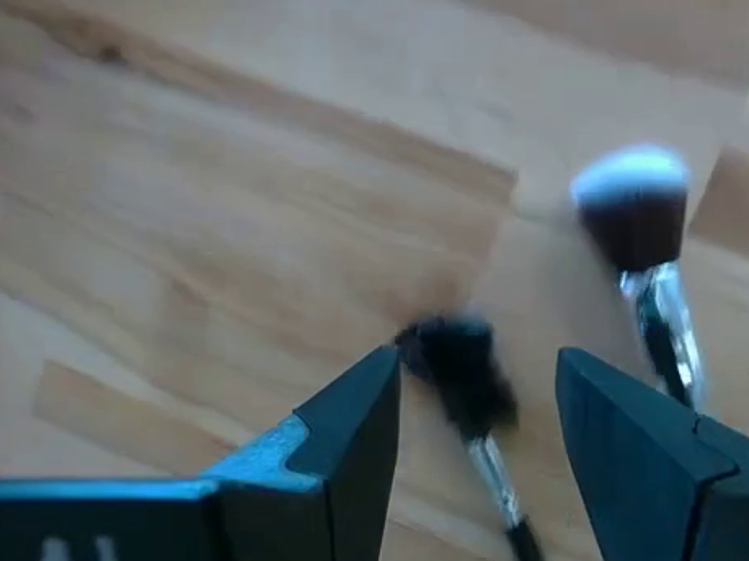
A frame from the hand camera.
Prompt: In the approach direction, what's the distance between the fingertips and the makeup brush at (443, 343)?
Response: 1.4 cm

